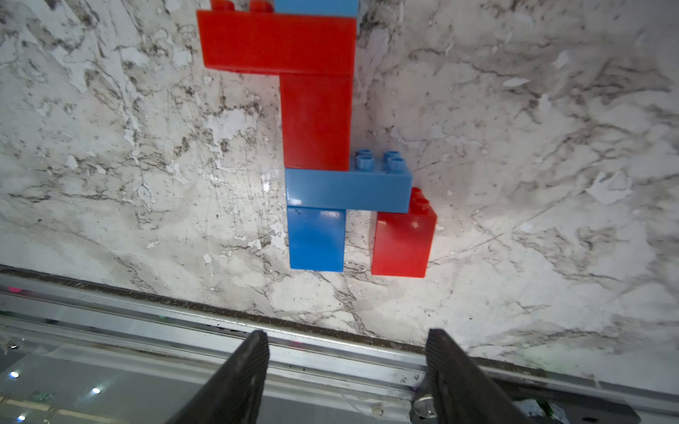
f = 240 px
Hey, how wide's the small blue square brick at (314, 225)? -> 1.1 inches
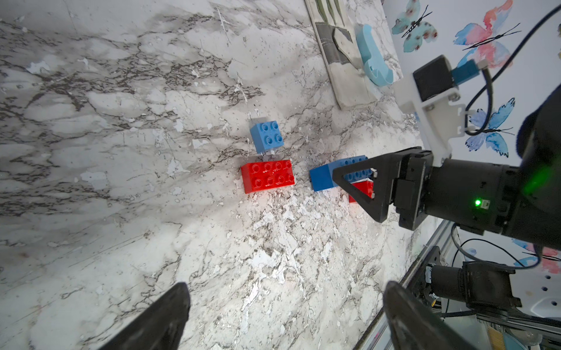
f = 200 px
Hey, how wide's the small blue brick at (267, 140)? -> 1.4 inches
